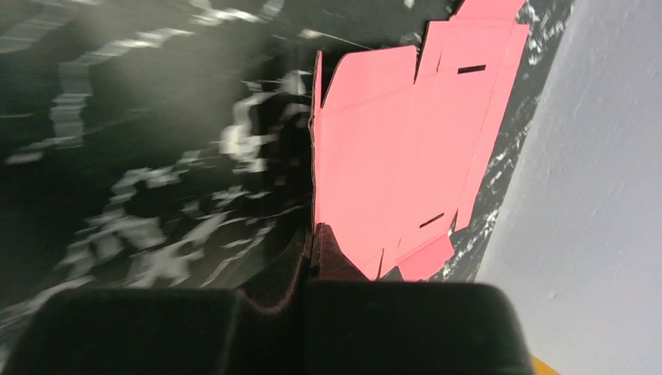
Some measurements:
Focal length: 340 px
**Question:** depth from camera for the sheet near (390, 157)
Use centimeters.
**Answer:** 20.0 centimeters

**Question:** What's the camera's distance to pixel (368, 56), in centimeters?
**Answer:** 15.0 centimeters

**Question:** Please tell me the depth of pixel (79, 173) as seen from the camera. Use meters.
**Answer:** 0.091 meters

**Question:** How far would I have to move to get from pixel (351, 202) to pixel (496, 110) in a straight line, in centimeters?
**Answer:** 18.2 centimeters

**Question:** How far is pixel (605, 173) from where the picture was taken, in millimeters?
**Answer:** 400 millimeters

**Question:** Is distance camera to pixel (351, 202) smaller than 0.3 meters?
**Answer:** Yes

